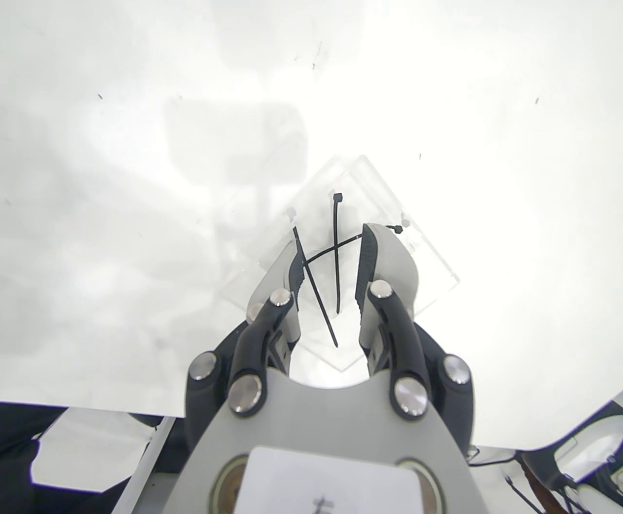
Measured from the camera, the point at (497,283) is 190 mm away.
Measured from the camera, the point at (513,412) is 287 mm away.
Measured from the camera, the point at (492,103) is 130 mm away.
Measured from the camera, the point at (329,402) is 60 mm away.
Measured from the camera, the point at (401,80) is 118 mm away.
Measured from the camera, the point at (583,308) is 224 mm away.
